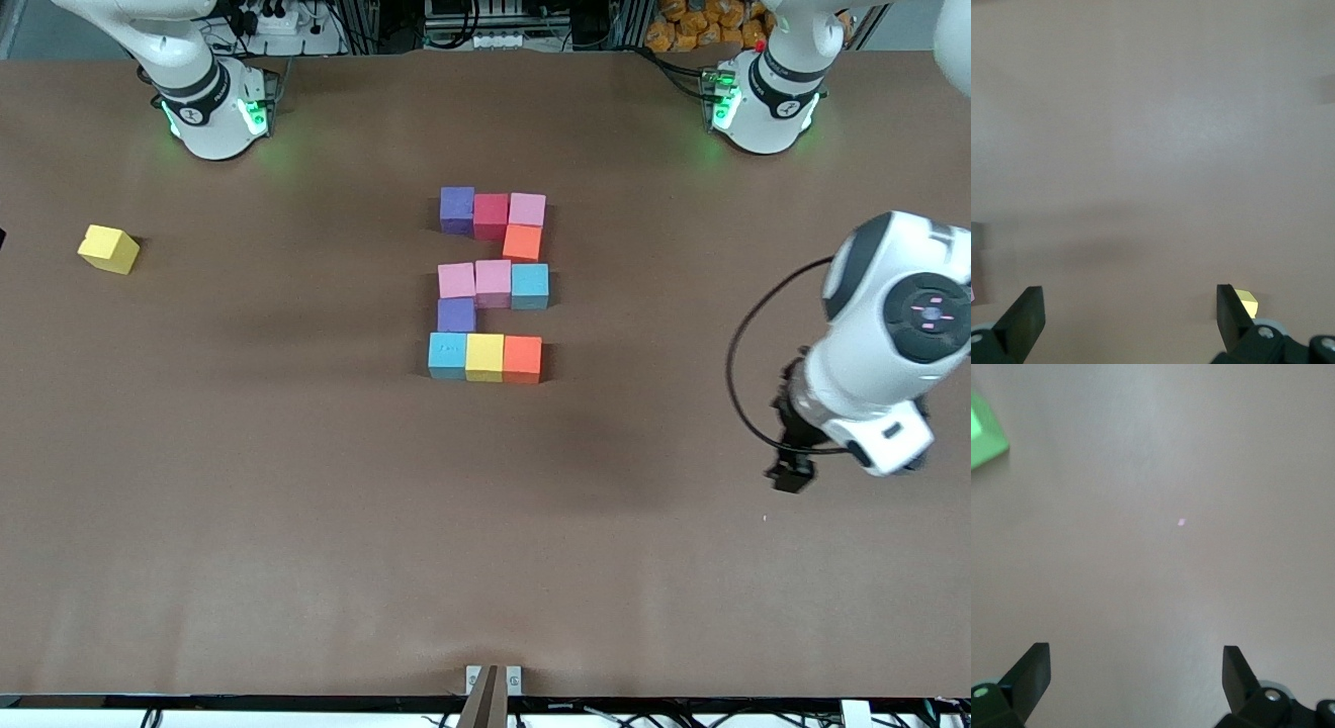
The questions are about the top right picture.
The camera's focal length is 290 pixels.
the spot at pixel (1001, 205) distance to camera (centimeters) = 65.2
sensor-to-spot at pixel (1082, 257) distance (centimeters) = 66.2
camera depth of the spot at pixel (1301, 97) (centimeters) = 63.9
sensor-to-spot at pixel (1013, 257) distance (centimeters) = 66.1
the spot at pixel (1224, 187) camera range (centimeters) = 65.3
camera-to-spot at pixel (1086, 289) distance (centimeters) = 66.7
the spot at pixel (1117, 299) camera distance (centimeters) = 66.9
